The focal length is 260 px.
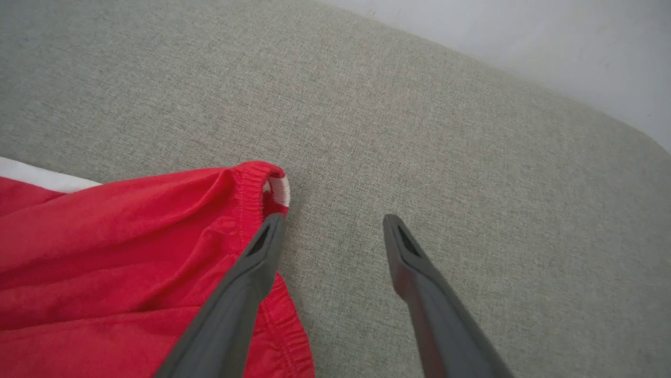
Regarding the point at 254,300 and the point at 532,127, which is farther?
the point at 532,127

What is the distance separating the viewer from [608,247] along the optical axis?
0.685 ft

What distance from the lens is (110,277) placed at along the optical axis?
0.426 feet

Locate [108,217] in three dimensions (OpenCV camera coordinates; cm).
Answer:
(-11.6, 1.5, 12.9)

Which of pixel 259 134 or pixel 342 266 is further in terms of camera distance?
pixel 259 134

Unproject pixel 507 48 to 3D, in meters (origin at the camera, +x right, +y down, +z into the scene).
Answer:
(0.243, -0.195, 0.355)

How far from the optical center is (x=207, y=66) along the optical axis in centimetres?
20.5

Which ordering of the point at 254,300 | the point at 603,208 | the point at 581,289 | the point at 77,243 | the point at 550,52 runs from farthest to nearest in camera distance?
the point at 550,52, the point at 603,208, the point at 581,289, the point at 77,243, the point at 254,300

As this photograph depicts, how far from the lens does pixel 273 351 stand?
134 mm

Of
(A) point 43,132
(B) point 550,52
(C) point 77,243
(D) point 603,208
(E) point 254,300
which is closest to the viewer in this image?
(E) point 254,300

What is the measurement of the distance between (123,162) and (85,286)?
79mm

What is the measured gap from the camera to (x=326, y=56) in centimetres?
23.1

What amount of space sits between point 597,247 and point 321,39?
30.0 centimetres

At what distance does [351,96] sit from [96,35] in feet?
0.704

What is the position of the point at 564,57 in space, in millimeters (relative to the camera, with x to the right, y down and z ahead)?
(313, -176, 337)

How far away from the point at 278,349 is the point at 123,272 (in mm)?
91

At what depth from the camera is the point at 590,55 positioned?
0.322 m

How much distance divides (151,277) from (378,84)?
0.704 feet

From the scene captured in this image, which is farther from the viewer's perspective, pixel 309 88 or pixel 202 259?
pixel 309 88

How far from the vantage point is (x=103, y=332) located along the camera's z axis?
0.116 meters

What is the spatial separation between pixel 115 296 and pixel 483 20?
463 mm

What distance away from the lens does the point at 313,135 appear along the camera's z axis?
19.6 cm

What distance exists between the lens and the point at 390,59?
0.246 meters
